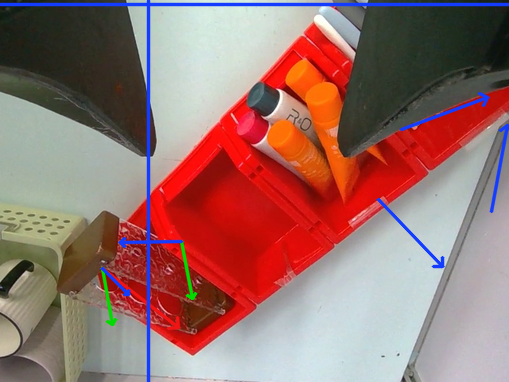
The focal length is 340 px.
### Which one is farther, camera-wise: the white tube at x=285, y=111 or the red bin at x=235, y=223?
Looks like the red bin.

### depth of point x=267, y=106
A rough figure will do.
Depth: 12 in.

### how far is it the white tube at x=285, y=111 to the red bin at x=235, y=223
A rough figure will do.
It comes to 7 in.

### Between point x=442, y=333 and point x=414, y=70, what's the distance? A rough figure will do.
Roughly 23 in.

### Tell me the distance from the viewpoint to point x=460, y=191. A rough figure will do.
Looks like 17 in.

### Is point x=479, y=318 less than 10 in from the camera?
no

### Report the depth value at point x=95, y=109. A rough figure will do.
Point x=95, y=109 sits about 4 in away.

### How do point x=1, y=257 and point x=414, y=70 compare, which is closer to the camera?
Point x=414, y=70 is nearer.

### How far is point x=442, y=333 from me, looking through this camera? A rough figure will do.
Somewhere near 22 in.

